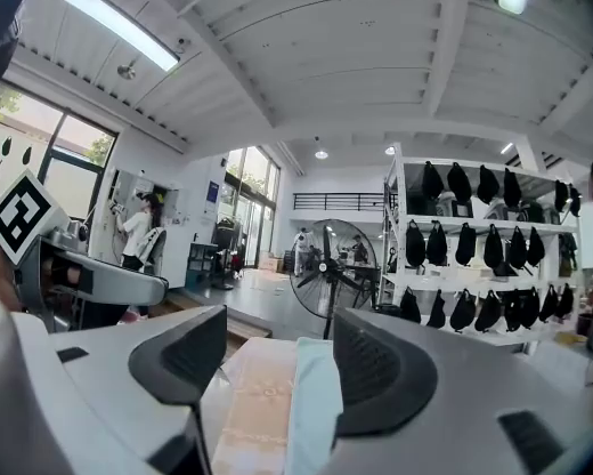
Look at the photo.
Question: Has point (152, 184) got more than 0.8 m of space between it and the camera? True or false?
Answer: true

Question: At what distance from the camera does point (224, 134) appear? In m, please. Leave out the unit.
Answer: 2.386

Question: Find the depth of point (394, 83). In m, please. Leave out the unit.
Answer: 1.301

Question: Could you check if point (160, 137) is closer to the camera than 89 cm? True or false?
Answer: false

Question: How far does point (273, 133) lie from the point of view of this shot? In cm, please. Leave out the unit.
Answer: 208.9

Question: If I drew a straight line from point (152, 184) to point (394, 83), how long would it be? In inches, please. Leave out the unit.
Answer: 130.6

